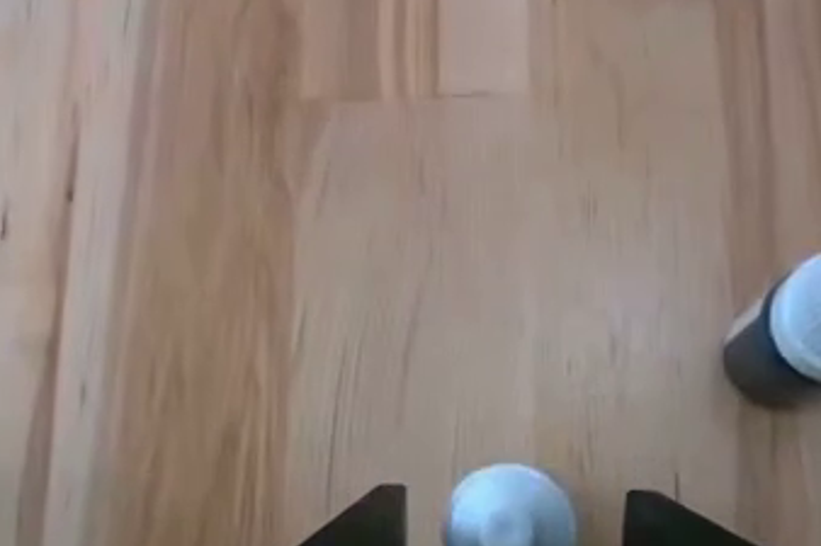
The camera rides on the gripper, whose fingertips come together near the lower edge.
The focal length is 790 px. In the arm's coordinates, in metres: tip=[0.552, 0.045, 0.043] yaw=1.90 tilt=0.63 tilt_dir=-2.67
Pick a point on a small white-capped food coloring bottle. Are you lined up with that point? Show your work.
Small white-capped food coloring bottle: pixel (511, 532)
Spot straight below the gripper: (530, 529)
Error right in the picture ≈ -0.002 m
Error up in the picture ≈ 0.000 m
Picture right, in the arm's axes = (cos(yaw), sin(yaw)) = (cos(1.90), sin(1.90)) = (-0.323, 0.946)
Picture up, in the arm's axes = (-sin(yaw), cos(yaw)) = (-0.946, -0.323)
Move = error right × picture right + error up × picture up = -0.002 × (-0.323, 0.946) + 0.000 × (-0.946, -0.323) = (0.001, -0.002) m
Target = tip + move = (0.552, 0.045) + (0.001, -0.002) = (0.553, 0.043) m
Distance to move = √(0.001² + (-0.002)²) = 0.002 m
Lined up (within 0.02 m)? 0.002 < 0.02, so yes
